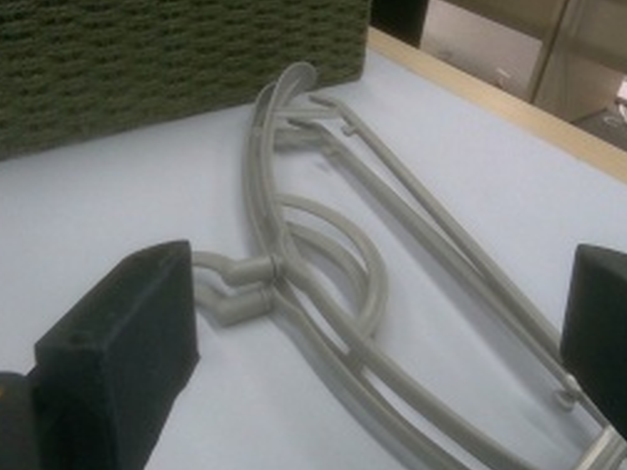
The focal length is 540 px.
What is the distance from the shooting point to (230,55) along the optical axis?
1.401ft

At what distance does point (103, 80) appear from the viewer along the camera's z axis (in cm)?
38.1

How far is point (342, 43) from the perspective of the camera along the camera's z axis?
0.482 metres

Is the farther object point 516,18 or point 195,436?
point 516,18

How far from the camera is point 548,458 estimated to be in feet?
0.733

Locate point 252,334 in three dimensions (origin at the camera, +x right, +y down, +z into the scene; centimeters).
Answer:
(-3.0, 4.9, 26.7)

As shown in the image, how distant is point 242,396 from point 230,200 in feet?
0.491

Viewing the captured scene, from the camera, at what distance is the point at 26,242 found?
12.16 inches

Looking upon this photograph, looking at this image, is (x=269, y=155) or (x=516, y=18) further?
(x=516, y=18)

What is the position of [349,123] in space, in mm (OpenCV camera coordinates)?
(28, -86, 417)

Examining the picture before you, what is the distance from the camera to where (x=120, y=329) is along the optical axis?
0.227 ft

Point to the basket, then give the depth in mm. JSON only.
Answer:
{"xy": [88, 38], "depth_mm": 359}

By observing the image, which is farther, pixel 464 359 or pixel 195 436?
pixel 464 359

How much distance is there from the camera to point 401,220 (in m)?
0.346

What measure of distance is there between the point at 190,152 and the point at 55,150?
0.304 feet

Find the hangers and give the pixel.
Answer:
(376,282)

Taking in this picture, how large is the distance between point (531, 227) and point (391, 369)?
177 mm

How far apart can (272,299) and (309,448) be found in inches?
3.09

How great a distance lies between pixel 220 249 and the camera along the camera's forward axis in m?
0.314
